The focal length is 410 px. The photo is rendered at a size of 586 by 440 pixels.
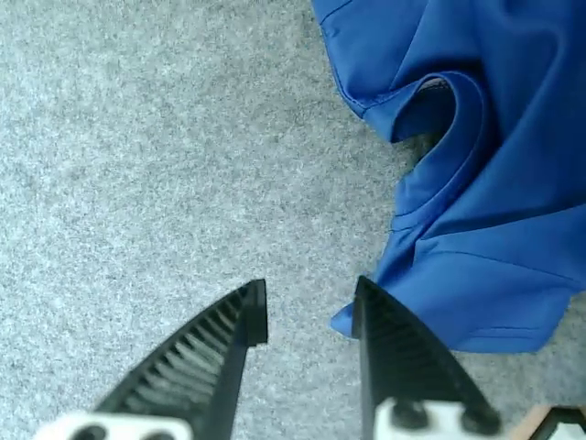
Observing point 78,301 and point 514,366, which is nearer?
point 514,366

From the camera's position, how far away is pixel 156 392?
83 mm

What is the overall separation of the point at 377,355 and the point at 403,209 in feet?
0.448

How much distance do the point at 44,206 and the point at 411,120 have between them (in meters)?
0.266

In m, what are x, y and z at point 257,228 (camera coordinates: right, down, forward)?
(-0.021, 0.005, 0.259)

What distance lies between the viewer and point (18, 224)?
31.8 centimetres

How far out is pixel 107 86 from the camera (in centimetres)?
27.6

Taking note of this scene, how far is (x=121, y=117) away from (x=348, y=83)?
0.509 ft

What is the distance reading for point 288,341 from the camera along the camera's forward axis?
0.867 feet

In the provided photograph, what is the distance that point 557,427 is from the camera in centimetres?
22.1

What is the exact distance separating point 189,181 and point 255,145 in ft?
0.168

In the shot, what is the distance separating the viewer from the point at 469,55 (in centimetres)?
19.0

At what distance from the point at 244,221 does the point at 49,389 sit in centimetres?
22.4

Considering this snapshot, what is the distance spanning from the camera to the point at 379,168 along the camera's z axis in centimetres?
23.2

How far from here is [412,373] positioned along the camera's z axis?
0.290 feet

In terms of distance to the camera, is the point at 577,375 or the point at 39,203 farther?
the point at 39,203

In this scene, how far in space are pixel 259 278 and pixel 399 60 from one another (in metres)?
0.149

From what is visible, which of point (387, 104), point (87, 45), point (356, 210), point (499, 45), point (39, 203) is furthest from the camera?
point (39, 203)

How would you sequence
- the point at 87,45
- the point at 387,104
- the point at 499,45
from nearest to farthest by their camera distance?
the point at 499,45 < the point at 387,104 < the point at 87,45

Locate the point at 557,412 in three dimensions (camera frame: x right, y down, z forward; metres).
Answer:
(0.144, 0.104, 0.223)

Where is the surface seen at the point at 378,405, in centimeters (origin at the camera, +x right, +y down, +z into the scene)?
(1.7, 3.5, 7.9)

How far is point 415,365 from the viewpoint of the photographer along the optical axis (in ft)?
0.299
